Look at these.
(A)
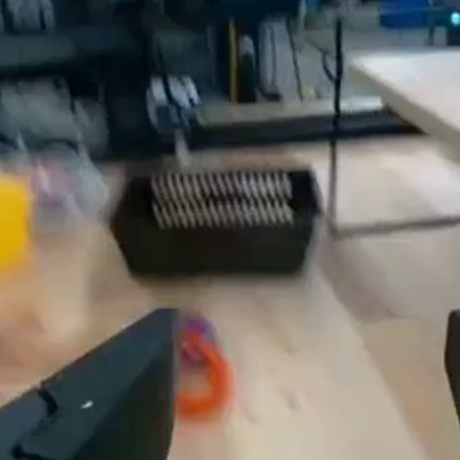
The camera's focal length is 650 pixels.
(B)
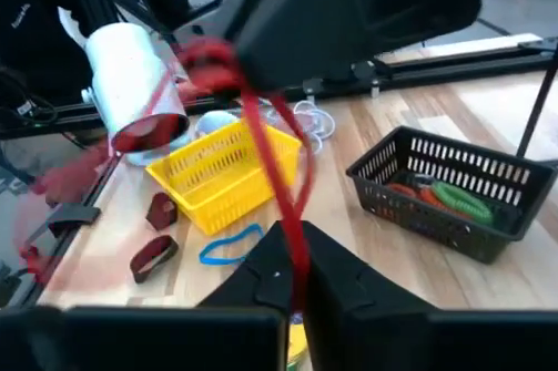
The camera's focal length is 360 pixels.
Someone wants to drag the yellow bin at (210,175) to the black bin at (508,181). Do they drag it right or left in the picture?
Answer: right
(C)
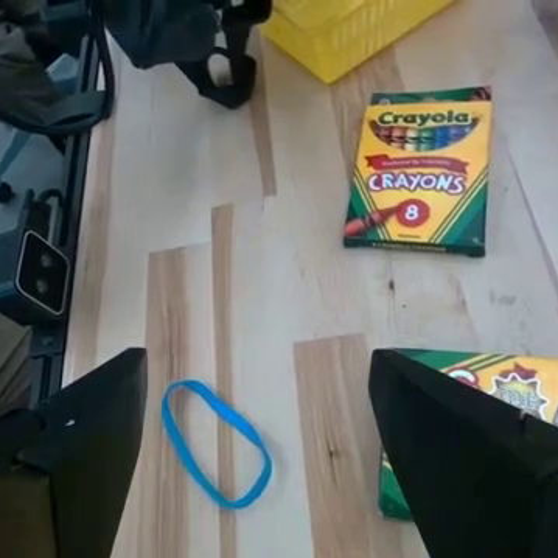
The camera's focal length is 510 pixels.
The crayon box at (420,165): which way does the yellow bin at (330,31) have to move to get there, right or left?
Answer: right
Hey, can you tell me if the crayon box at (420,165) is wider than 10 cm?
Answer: No.
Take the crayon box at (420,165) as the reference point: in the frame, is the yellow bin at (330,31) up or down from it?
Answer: up
